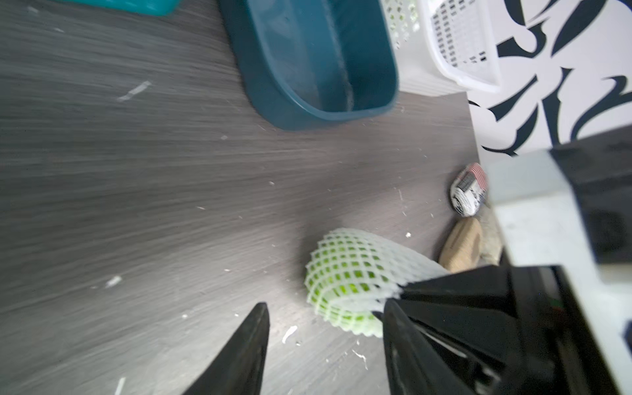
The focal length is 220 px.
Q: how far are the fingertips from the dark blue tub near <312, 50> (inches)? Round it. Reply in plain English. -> About 10 inches straight-line.
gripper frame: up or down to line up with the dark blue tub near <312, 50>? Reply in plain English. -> You'd move up.
